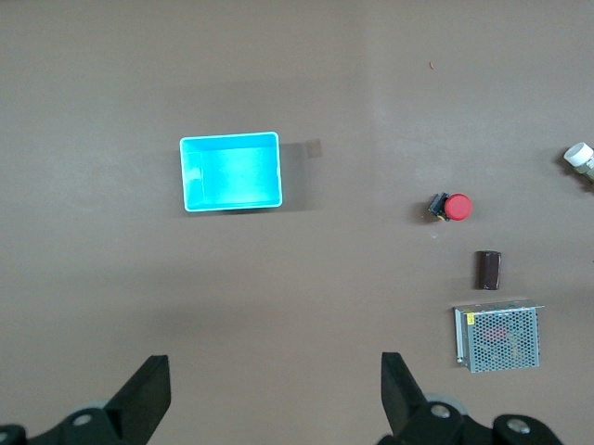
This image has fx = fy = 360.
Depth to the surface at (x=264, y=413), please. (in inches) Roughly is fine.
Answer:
Approx. 24in.
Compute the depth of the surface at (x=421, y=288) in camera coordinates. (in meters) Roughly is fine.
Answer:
Approx. 0.60m.
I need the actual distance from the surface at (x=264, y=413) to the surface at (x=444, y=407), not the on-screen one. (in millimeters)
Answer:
Approx. 589mm.
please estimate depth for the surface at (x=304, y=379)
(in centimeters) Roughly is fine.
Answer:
Approx. 61cm.
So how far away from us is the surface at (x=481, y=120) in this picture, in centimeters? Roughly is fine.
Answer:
Approx. 58cm.
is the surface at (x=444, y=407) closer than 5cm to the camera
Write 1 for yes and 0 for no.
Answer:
0
